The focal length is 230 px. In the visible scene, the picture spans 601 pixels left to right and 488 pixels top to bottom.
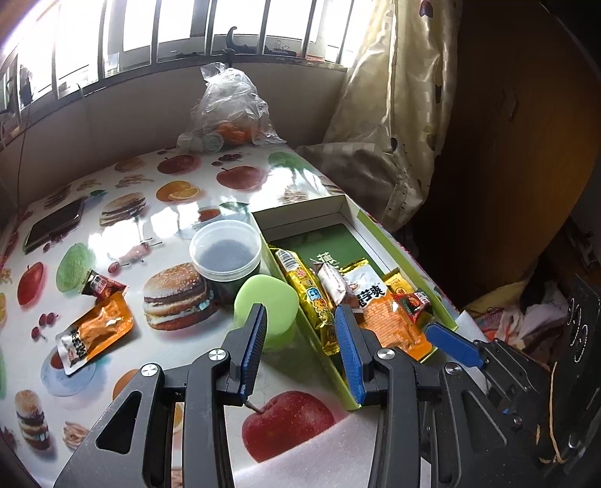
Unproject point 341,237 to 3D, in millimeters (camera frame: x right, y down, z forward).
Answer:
(60, -21, 318)

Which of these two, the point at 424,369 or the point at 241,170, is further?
the point at 241,170

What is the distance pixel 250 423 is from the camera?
0.157 meters

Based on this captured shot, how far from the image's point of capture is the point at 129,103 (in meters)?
0.345

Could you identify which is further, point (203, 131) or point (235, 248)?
point (203, 131)

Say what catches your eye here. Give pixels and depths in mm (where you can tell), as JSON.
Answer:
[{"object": "worktop", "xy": [113, 263], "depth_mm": 233}, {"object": "flat orange pouch", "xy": [96, 330]}]

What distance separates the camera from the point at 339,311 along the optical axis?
11.3 centimetres

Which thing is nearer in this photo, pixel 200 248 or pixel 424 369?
pixel 424 369

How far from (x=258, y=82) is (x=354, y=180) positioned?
1.295ft

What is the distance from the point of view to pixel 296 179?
0.406m

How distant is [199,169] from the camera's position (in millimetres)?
400

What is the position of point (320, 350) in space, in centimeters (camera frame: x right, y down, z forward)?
(1.9, 8.4, 18.6)

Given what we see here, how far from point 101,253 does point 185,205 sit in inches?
6.00

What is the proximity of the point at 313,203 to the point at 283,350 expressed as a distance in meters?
0.197

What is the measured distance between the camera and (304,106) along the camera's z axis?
61.0 centimetres

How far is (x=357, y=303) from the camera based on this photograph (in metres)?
0.218

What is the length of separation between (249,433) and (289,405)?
46 millimetres

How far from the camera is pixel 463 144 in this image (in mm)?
584
